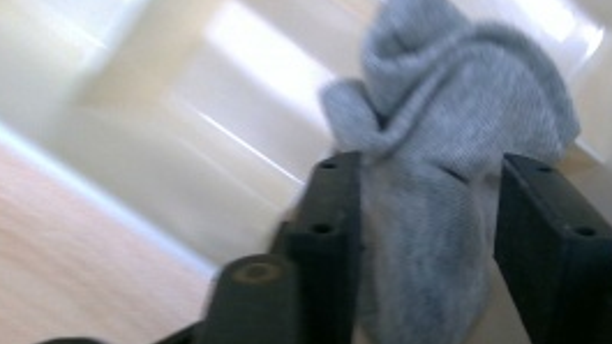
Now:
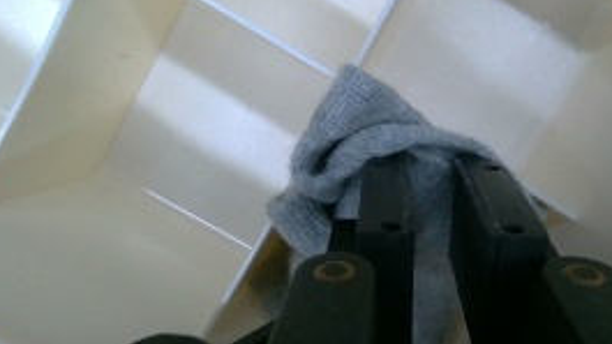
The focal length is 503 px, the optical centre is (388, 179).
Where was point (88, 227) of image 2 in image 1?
[163, 139]
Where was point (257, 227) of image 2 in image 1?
[305, 164]
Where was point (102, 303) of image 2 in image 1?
[185, 196]
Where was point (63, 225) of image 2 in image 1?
[144, 133]
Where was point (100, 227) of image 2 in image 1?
[172, 141]
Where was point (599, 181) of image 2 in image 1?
out of view
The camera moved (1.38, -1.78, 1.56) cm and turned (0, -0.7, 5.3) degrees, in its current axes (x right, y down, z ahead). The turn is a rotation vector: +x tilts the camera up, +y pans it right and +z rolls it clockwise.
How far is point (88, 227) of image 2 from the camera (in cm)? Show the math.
Same point in image 1: (163, 139)
Lens distortion: small
With the camera's turn undone = (163, 139) rotated by (0, 0.7, -5.3) degrees = (168, 160)
Parallax in x = 168 - 88 = 80 px
Pixels from centre = 168 - 388 = -220 px
Depth = (focal length × move right - pixels from centre × move ahead) / parallax = (503 × 1.38 - (-220) × 1.56) / 80 = (694.14 - (-343.2)) / 80 = 1037.34 / 80 = 13.0 cm
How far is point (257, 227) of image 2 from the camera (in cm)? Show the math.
Same point in image 1: (305, 164)
Lens distortion: small
With the camera's turn undone = (305, 164) rotated by (0, 0.7, -5.3) degrees = (310, 171)
Parallax in y = 171 - 227 = -56 px
Pixels from centre = 171 - 179 = -8 px
Depth = (focal length × move down - pixels from centre × move ahead) / parallax = (503 × (-1.78) - (-8) × 1.56) / (-56) = (-895.34 - (-12.48)) / (-56) = -882.86 / (-56) = 15.8 cm
